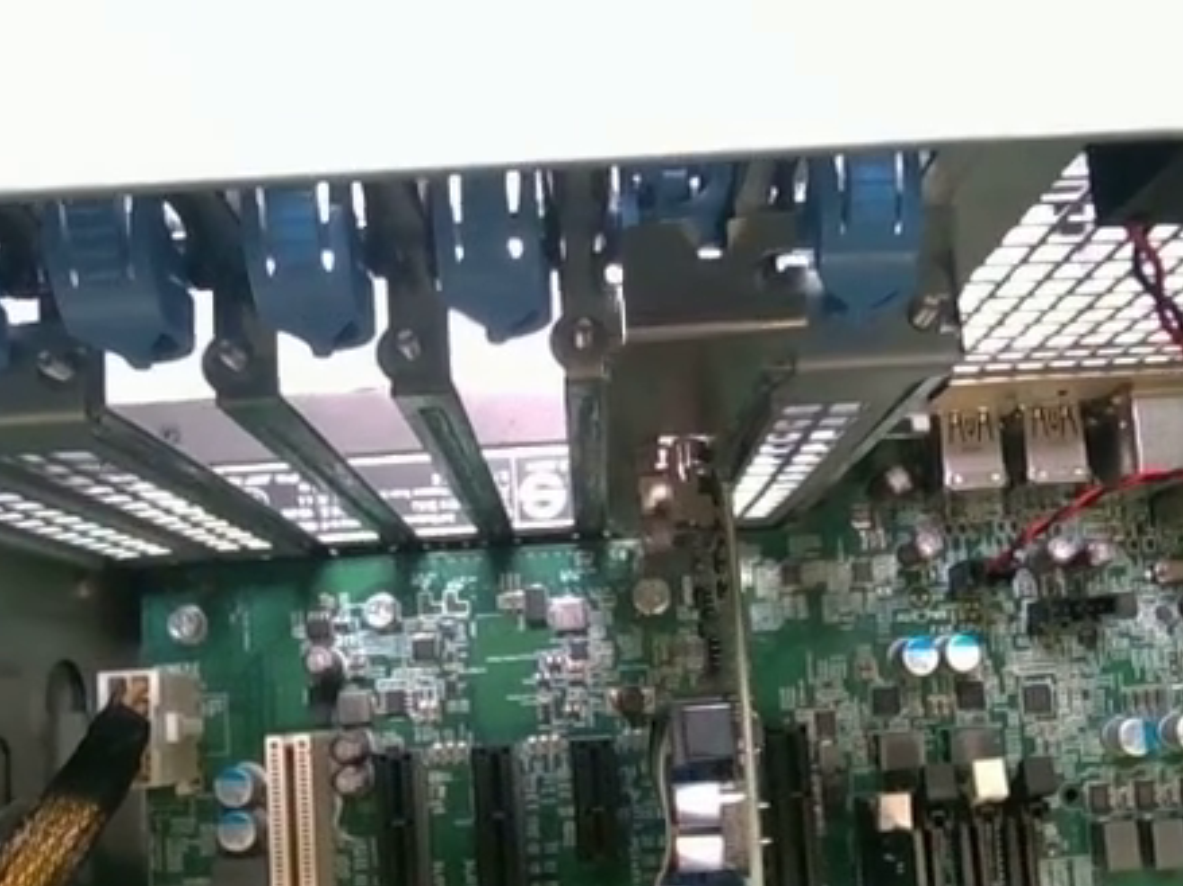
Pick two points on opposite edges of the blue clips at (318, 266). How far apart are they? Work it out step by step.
Physical size ~ 1.2 cm
Edge pixels: (251, 278), (362, 259)
Size in the image = sqrt((362 - 251)**2 + (278 - 259)**2) = 113 px
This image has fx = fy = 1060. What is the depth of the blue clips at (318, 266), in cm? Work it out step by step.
Depth = focal length * physical size / size in the image = 1060 * 1.2 / 113 = 11.3 cm
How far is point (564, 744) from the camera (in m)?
0.227
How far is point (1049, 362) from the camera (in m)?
0.197
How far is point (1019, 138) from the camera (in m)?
0.086
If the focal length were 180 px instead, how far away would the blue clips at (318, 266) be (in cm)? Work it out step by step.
Depth = focal length * physical size / size in the image = 180 * 1.2 / 113 = 1.9 cm
